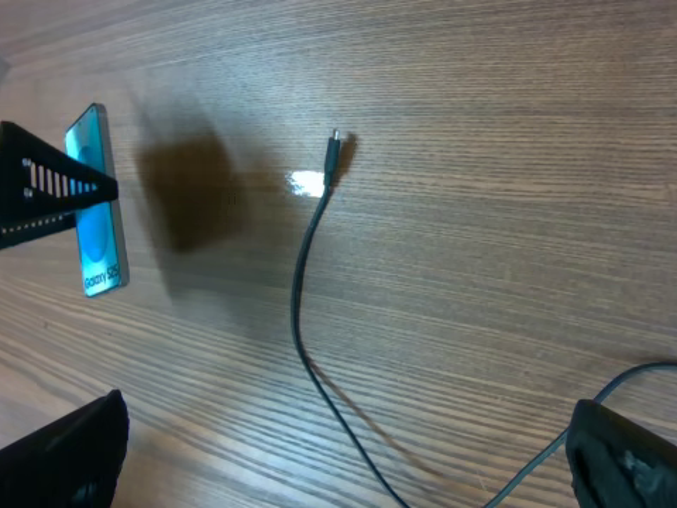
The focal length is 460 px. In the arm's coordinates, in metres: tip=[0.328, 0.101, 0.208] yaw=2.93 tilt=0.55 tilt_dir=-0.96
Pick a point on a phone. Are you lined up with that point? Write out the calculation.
Phone: at (88, 141)
Spot straight below the gripper: (486, 288)
Offset right in the picture ≈ -0.288 m
Offset up in the picture ≈ 0.102 m
Picture right, in the arm's axes = (cos(yaw), sin(yaw)) = (cos(2.93), sin(2.93)) = (-0.978, 0.210)
Picture up, in the arm's axes = (-sin(yaw), cos(yaw)) = (-0.210, -0.978)
Move = offset right * picture right + offset up * picture up = -0.288 * (-0.978, 0.210) + 0.102 * (-0.210, -0.978) = (0.260, -0.160) m
New position = tip + move = (0.328, 0.101) + (0.260, -0.160) = (0.588, -0.059) m
Distance to move = sqrt(0.260^2 + (-0.160)^2) = 0.305 m
Lined up (within 0.02 m)? 0.305 >= 0.02, so no
